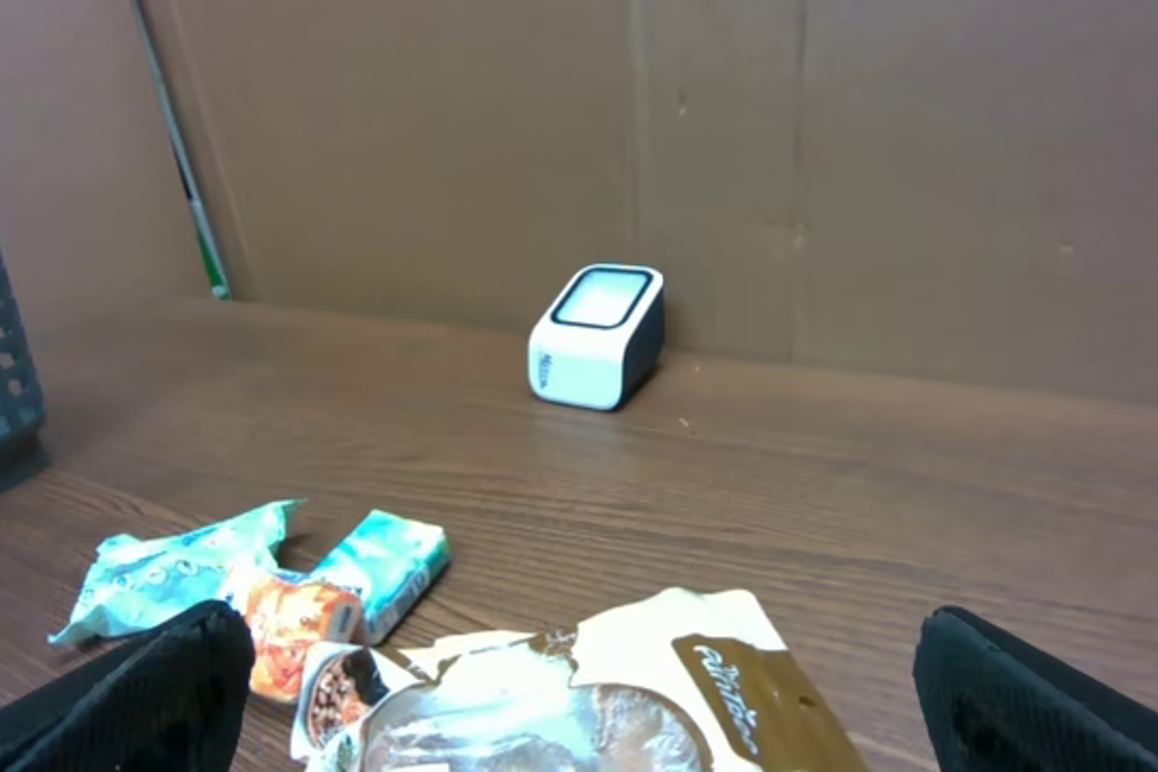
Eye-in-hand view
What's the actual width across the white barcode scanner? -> 11.7 centimeters
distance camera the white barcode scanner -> 56.1 centimeters
